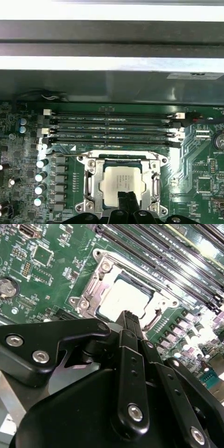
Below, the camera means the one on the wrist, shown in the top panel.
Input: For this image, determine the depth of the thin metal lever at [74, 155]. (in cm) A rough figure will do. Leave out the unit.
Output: 20
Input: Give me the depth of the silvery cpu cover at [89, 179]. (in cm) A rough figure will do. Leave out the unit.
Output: 20
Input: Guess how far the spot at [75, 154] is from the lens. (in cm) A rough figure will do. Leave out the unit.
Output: 20
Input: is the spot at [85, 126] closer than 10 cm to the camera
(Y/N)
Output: N
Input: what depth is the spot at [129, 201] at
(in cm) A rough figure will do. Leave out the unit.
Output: 12
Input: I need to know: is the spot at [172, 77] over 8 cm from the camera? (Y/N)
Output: Y
